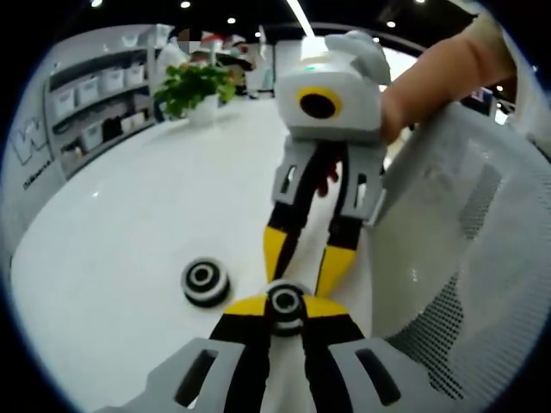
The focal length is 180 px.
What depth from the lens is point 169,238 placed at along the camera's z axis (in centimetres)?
19.2

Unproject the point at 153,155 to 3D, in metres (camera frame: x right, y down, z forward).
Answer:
(-0.384, -0.168, 0.435)

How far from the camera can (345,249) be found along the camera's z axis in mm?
117

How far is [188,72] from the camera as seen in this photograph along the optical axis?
509 millimetres

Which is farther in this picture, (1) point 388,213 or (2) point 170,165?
(2) point 170,165

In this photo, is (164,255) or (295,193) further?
(164,255)

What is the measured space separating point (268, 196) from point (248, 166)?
0.106 meters

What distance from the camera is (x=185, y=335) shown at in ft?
0.359

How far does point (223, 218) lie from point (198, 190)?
0.090m

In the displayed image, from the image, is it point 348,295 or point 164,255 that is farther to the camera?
point 164,255

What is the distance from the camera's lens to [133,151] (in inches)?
20.08

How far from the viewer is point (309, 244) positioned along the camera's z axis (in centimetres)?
18.9

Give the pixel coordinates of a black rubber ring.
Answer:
(286, 303)

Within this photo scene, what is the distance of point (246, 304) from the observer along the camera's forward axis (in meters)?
0.095

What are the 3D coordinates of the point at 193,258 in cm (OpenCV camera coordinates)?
(-9.2, 5.0, 17.2)

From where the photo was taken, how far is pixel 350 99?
0.288 feet

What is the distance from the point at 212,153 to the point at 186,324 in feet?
1.215

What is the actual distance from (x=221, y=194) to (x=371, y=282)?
22.6cm
